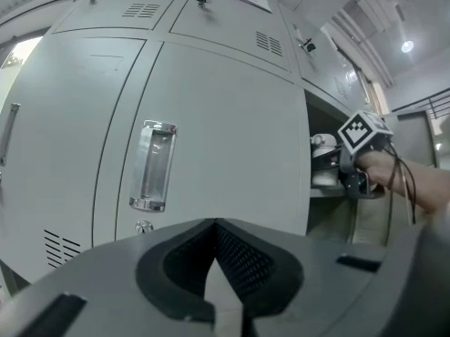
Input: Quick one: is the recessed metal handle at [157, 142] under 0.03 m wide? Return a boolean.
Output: False
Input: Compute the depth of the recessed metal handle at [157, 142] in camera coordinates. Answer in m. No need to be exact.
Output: 0.16
